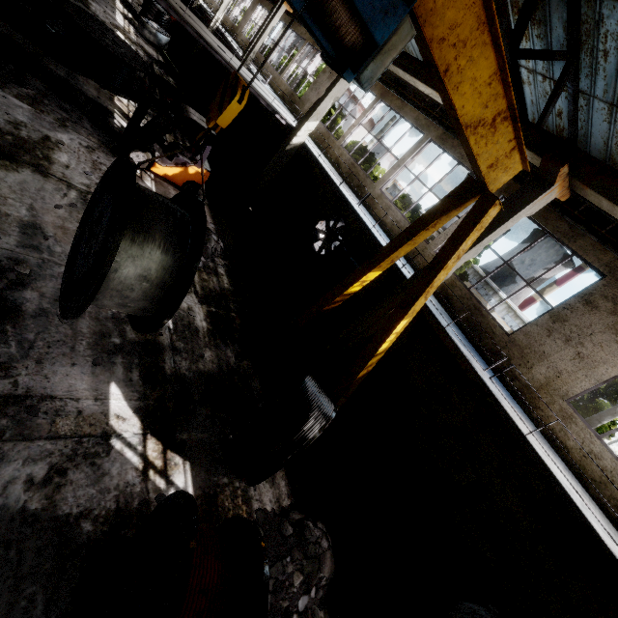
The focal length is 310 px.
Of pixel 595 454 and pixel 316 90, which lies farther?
pixel 316 90

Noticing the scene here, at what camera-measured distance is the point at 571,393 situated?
764cm

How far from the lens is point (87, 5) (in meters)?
17.5

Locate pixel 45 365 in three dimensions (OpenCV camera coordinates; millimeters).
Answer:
(-3962, 851, 4652)

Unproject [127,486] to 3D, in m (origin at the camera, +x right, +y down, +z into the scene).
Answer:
(-2.59, 2.54, 4.43)

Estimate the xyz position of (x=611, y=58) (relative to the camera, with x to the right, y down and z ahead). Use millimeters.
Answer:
(5752, -4761, 5871)

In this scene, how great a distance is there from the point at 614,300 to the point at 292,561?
926 cm

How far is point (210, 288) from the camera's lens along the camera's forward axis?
28.9ft

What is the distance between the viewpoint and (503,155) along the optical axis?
512cm

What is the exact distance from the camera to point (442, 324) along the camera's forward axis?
25.1 ft

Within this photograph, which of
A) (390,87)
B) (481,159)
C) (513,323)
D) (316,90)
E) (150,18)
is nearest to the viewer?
(481,159)

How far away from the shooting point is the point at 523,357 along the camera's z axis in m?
8.44

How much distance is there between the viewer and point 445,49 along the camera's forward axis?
3.53 meters

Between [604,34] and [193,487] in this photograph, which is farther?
[604,34]

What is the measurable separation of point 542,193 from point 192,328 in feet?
26.7

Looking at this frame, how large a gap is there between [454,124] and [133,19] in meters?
31.1

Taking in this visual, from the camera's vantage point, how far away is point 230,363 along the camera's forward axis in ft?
24.5

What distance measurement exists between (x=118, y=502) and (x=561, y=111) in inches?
499

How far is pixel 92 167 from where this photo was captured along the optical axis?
8.47 m

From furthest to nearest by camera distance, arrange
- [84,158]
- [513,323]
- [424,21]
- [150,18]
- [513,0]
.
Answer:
1. [513,323]
2. [150,18]
3. [84,158]
4. [513,0]
5. [424,21]

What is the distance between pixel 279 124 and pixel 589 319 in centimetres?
1912

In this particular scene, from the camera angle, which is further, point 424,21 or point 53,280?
point 53,280

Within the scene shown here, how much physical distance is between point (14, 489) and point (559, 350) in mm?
10899
